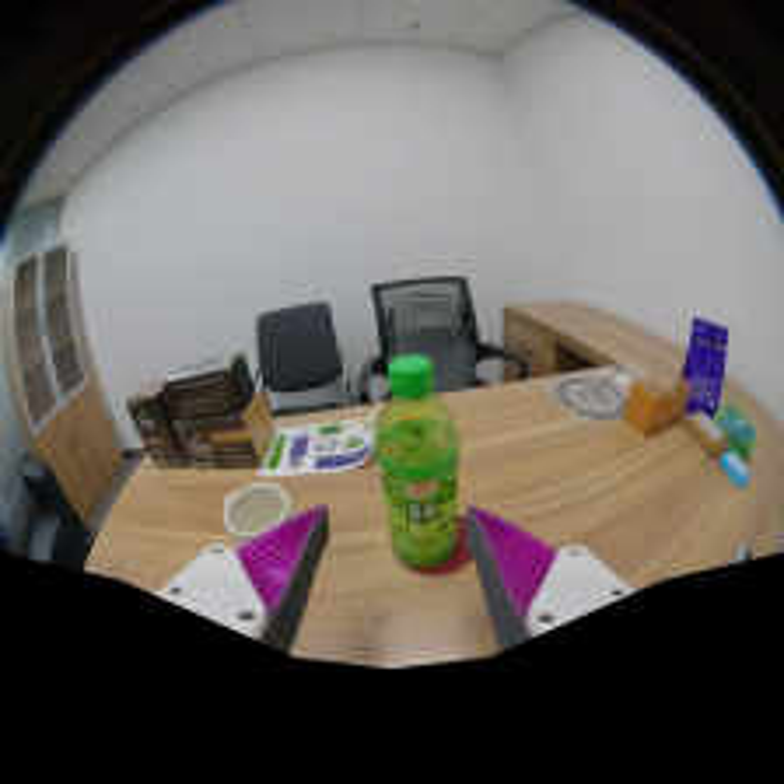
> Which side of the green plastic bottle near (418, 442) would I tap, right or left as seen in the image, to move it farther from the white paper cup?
Left
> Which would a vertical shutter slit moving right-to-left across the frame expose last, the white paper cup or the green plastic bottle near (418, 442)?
The white paper cup
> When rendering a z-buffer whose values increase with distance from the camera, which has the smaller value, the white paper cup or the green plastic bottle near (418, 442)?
The green plastic bottle
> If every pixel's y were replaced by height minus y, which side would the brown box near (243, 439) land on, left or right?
Left
